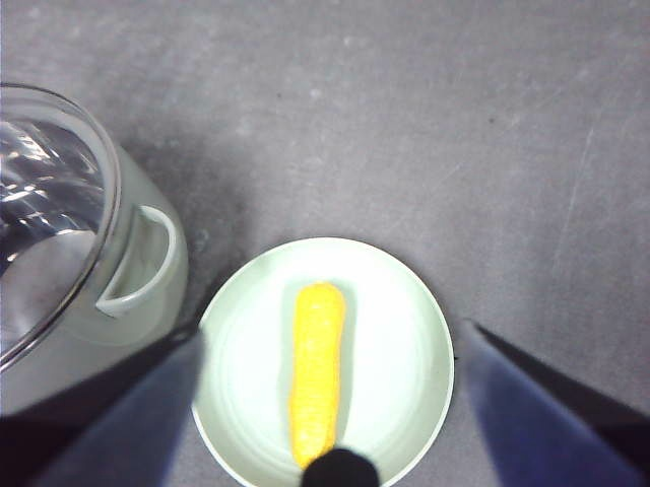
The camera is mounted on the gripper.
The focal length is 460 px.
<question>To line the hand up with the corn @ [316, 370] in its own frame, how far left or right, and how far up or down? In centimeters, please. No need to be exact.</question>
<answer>left: 1 centimetre; down: 13 centimetres</answer>
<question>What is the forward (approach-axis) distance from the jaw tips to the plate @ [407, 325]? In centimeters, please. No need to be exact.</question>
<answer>21 centimetres</answer>
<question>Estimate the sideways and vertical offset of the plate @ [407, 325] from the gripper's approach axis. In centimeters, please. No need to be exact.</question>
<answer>right: 6 centimetres; down: 12 centimetres</answer>
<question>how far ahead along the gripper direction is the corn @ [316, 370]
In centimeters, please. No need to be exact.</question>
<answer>16 centimetres</answer>
